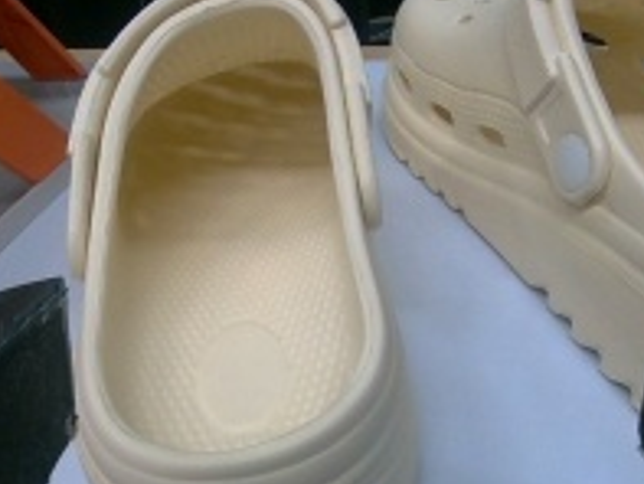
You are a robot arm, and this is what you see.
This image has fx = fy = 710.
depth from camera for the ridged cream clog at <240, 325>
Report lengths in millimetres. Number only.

200

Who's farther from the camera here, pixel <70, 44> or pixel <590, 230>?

pixel <70, 44>

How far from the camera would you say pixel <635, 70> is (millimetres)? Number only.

309

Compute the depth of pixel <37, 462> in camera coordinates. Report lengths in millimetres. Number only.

82

